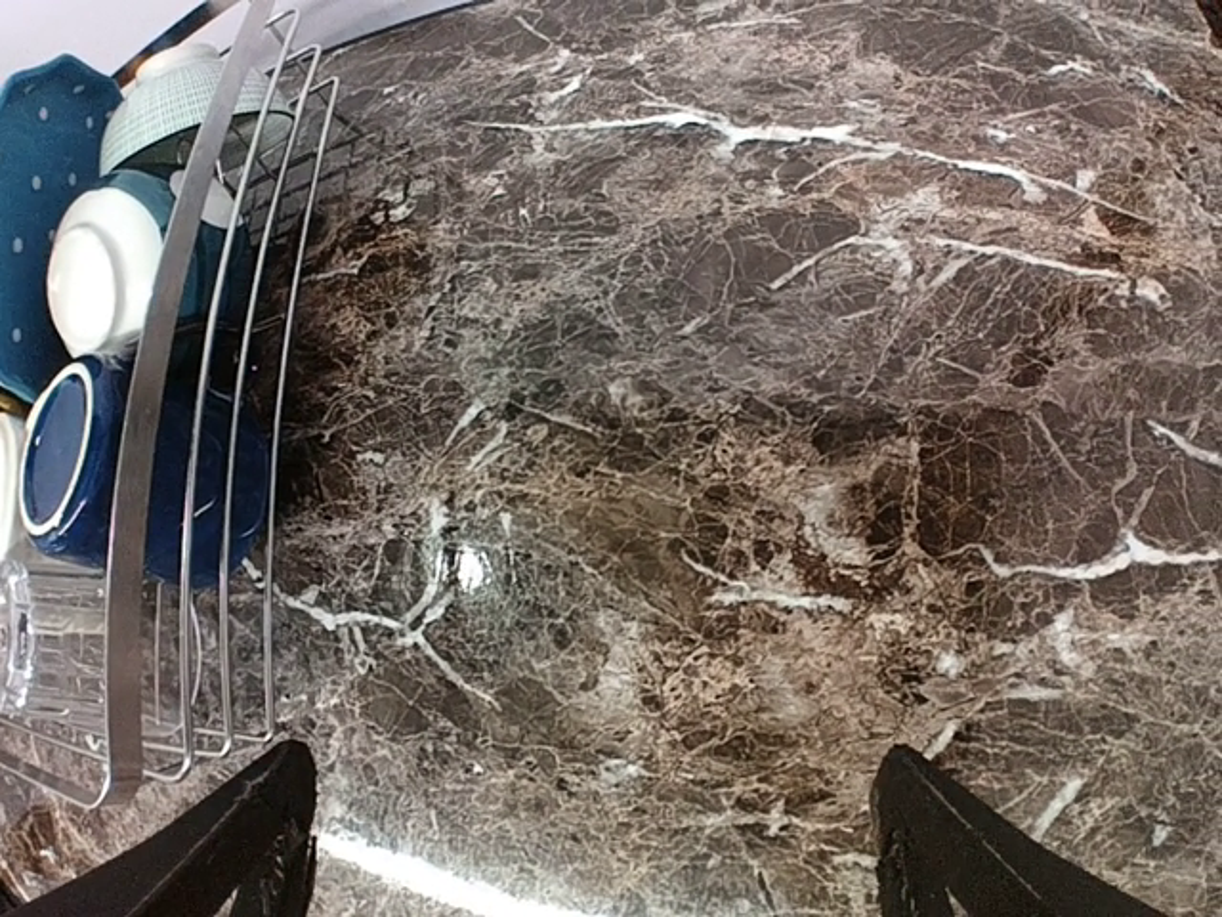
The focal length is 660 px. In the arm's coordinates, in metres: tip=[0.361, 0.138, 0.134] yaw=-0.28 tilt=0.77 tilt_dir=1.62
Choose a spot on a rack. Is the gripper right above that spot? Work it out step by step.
Rack: at (155, 619)
Spot straight below the gripper: (709, 710)
Error right in the image: about -0.299 m
Error up in the image: about 0.023 m
Image right, in the arm's axes = (cos(yaw), sin(yaw)) = (cos(-0.28), sin(-0.28)) = (0.961, -0.276)
Image up, in the arm's axes = (-sin(yaw), cos(yaw)) = (0.276, 0.961)
Move = error right * image right + error up * image up = -0.299 * (0.961, -0.276) + 0.023 * (0.276, 0.961) = (-0.281, 0.105) m
Goal = tip + move = (0.361, 0.138) + (-0.281, 0.105) = (0.080, 0.243) m
Distance to move = sqrt((-0.281)^2 + 0.105^2) = 0.300 m
Lined up (within 0.02 m)? 0.300 >= 0.02, so no
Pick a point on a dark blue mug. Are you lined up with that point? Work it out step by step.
Dark blue mug: at (73, 428)
Spot straight below the gripper: (709, 710)
Error right in the image: about -0.208 m
Error up in the image: about 0.090 m
Image right, in the arm's axes = (cos(yaw), sin(yaw)) = (cos(-0.28), sin(-0.28)) = (0.961, -0.276)
Image up, in the arm's axes = (-sin(yaw), cos(yaw)) = (0.276, 0.961)
Move = error right * image right + error up * image up = -0.208 * (0.961, -0.276) + 0.090 * (0.276, 0.961) = (-0.175, 0.144) m
Goal = tip + move = (0.361, 0.138) + (-0.175, 0.144) = (0.186, 0.282) m
Distance to move = sqrt((-0.175)^2 + 0.144^2) = 0.227 m
Lined up (within 0.02 m)? 0.227 >= 0.02, so no
